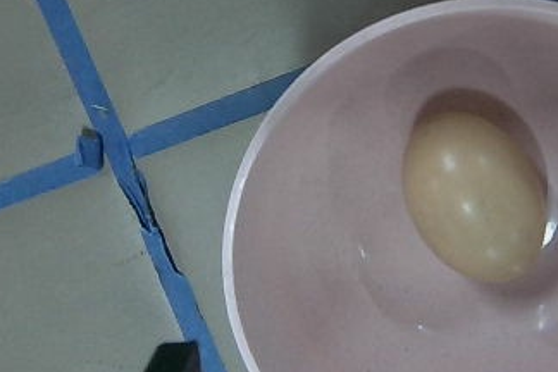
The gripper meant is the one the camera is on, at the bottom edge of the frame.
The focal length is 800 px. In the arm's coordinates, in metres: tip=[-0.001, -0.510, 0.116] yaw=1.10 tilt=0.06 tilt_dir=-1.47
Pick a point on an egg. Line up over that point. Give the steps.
Egg: at (472, 190)
Where the gripper would land: (431, 216)
Gap right in the picture ≈ 0.013 m
Gap up in the picture ≈ 0.009 m
Picture right, in the arm's axes = (cos(yaw), sin(yaw)) = (cos(1.10), sin(1.10)) = (0.454, 0.891)
Picture up, in the arm's axes = (-sin(yaw), cos(yaw)) = (-0.891, 0.454)
Move = gap right × picture right + gap up × picture up = 0.013 × (0.454, 0.891) + 0.009 × (-0.891, 0.454) = (-0.002, 0.016) m
Target = tip + move = (-0.001, -0.510) + (-0.002, 0.016) = (-0.003, -0.494) m
Length of the move = √((-0.002)² + 0.016²) = 0.016 m
Lined up before moving (within 0.02 m)? 0.016 < 0.02, so yes
